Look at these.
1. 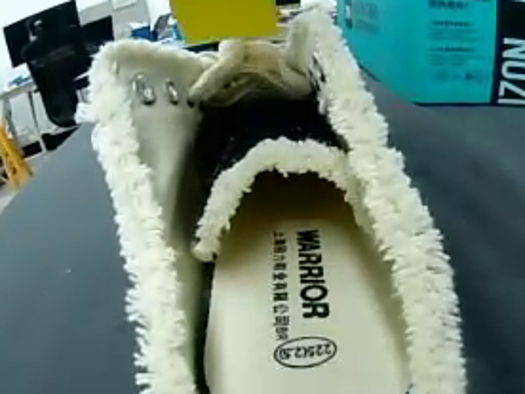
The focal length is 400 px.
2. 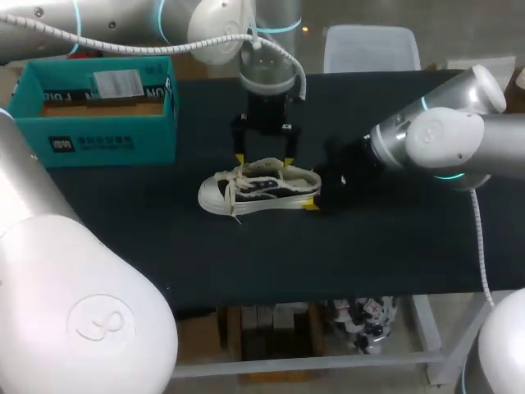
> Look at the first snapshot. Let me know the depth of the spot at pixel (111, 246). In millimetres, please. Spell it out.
two hundred thirteen millimetres
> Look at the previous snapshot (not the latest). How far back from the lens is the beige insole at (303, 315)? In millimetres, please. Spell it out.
one hundred one millimetres
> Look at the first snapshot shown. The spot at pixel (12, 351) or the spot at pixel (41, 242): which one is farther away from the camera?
the spot at pixel (41, 242)
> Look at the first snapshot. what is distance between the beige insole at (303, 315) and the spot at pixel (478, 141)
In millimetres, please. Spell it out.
two hundred thirty-four millimetres
